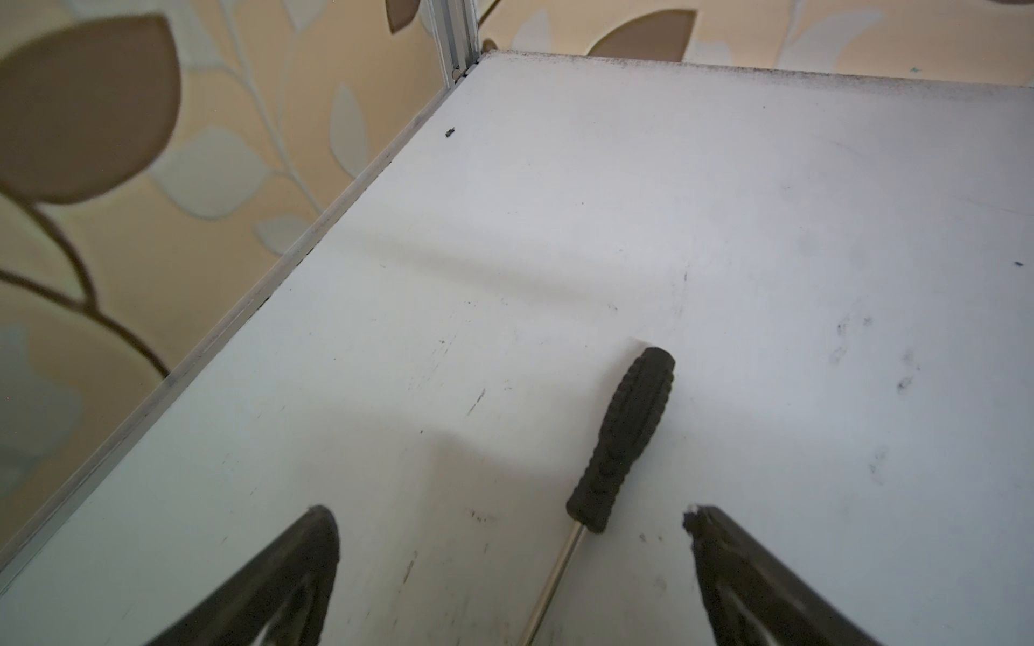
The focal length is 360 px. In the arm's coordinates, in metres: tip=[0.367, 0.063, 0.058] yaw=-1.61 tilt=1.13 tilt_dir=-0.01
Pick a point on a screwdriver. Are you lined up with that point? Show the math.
Screwdriver: pixel (637, 402)
Where the gripper would land if it went straight down: (521, 556)
Gap right in the image ≈ 0.048 m
Gap up in the image ≈ 0.046 m
Image right, in the arm's axes = (cos(yaw), sin(yaw)) = (cos(-1.61), sin(-1.61)) = (-0.039, -0.999)
Image up, in the arm's axes = (-sin(yaw), cos(yaw)) = (0.999, -0.039)
Move = gap right · image right + gap up · image up = 0.048 · (-0.039, -0.999) + 0.046 · (0.999, -0.039) = (0.044, -0.050) m
Target = tip + move = (0.367, 0.063) + (0.044, -0.050) = (0.411, 0.013) m
Distance to move = √(0.044² + (-0.050)²) = 0.067 m
Lined up (within 0.02 m)? 0.067 ≥ 0.02, so no
